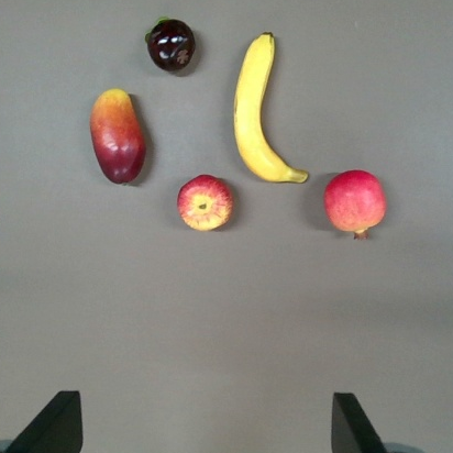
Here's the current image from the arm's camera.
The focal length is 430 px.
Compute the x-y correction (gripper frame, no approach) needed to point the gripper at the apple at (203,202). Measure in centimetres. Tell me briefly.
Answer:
Go 2.7 cm to the left and 9.4 cm up.
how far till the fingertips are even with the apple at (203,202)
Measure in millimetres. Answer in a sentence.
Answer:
For the fingertips to be even with the apple at (203,202), the arm must advance 382 mm.
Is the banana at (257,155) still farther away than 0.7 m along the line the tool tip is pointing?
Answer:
no
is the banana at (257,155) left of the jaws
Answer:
no
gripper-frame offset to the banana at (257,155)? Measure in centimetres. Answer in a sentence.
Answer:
You'd move 4.1 cm to the right, 15.4 cm up and 39.3 cm forward.
